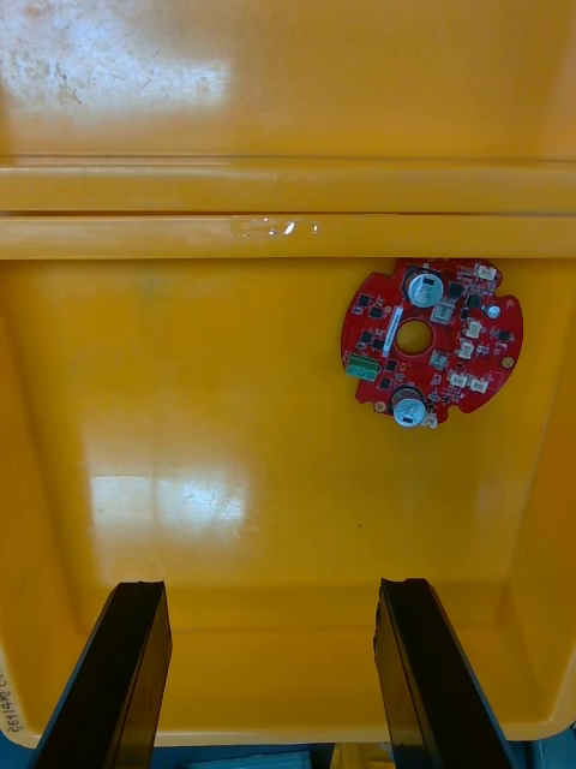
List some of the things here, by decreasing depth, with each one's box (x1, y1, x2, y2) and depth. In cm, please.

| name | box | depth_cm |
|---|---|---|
| red circuit board | [341, 260, 523, 427] | 24.1 |
| yellow plastic bin | [0, 0, 576, 745] | 16.4 |

